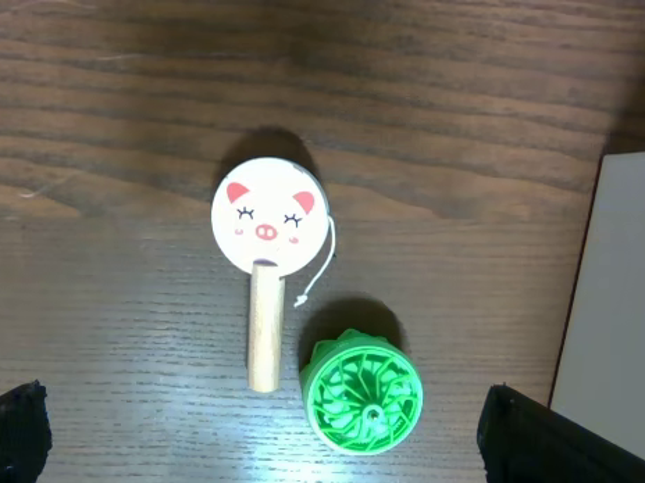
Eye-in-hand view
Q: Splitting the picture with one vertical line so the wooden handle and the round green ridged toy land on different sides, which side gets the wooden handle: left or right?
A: left
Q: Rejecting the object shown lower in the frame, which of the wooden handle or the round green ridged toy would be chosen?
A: the wooden handle
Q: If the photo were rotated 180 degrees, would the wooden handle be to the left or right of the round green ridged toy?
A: right
